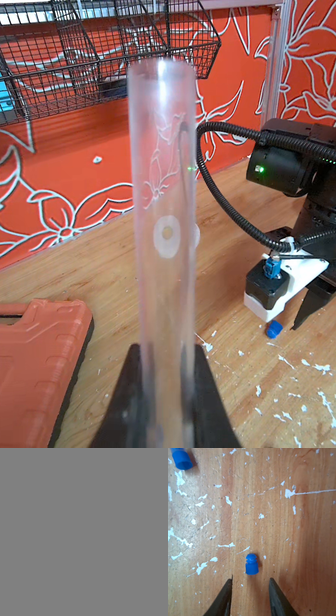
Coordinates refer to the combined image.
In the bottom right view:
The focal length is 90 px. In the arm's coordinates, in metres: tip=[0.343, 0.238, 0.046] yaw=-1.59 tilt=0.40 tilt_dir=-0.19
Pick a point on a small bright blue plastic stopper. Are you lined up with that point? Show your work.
Small bright blue plastic stopper: pixel (251, 564)
Spot straight below the gripper: (250, 573)
Gap right in the image ~ 0.002 m
Gap up in the image ~ 0.009 m
Image right, in the arm's axes = (cos(yaw), sin(yaw)) = (cos(-1.59), sin(-1.59)) = (-0.019, -1.000)
Image up, in the arm's axes = (-sin(yaw), cos(yaw)) = (1.000, -0.019)
Move = gap right * image right + gap up * image up = 0.002 * (-0.019, -1.000) + 0.009 * (1.000, -0.019) = (0.009, -0.002) m
New position = tip + move = (0.343, 0.238) + (0.009, -0.002) = (0.352, 0.236) m
Distance to move = sqrt(0.009**2 + (-0.002)**2) = 0.009 m
Lined up (within 0.02 m)? 0.009 < 0.02, so yes
